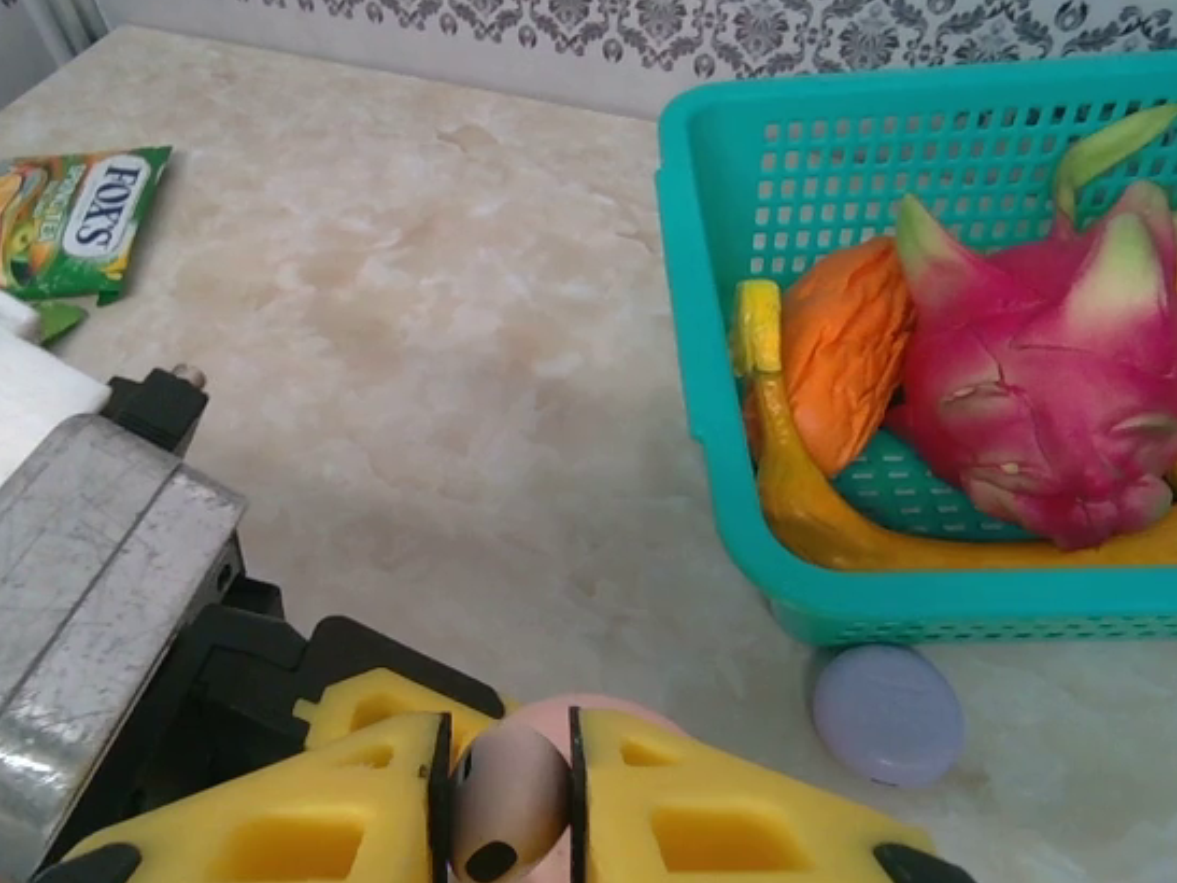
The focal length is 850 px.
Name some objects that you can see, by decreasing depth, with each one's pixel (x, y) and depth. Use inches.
orange wrinkled fruit: [848, 321], 13.4 in
light purple round lid: [889, 716], 11.4 in

